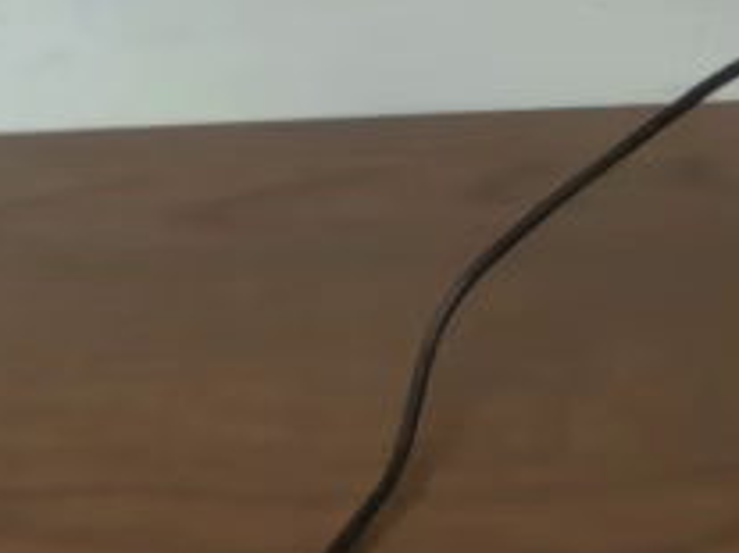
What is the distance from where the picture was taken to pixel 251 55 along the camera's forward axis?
1.990 ft

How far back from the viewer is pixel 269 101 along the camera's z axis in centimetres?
61.9

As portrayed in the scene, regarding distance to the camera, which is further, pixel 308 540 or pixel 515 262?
pixel 515 262

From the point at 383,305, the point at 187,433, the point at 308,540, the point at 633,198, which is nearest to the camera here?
the point at 308,540

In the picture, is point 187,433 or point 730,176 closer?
point 187,433

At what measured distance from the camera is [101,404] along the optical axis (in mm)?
417

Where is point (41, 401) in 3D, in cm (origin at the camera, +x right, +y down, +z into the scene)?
(-12.0, 4.6, 42.2)

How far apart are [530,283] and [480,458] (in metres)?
0.109

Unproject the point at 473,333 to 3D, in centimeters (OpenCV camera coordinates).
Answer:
(3.9, 2.1, 43.6)

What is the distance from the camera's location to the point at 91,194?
22.33 inches

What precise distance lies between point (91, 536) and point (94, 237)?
19.9cm

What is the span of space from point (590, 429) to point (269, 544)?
112 millimetres

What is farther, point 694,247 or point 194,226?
point 194,226

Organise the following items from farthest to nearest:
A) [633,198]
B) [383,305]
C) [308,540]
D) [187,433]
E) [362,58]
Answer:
[362,58] → [633,198] → [383,305] → [187,433] → [308,540]

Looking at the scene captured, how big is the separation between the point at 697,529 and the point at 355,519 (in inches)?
3.97

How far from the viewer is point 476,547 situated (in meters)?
0.338

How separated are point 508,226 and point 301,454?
169 mm

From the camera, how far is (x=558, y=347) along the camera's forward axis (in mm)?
424

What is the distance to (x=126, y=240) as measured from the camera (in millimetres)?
521

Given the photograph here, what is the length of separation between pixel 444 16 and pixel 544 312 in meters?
0.207

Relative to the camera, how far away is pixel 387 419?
0.395m

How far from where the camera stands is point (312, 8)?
1.942 ft

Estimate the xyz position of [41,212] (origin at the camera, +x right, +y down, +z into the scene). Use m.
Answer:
(-0.156, -0.031, 0.552)
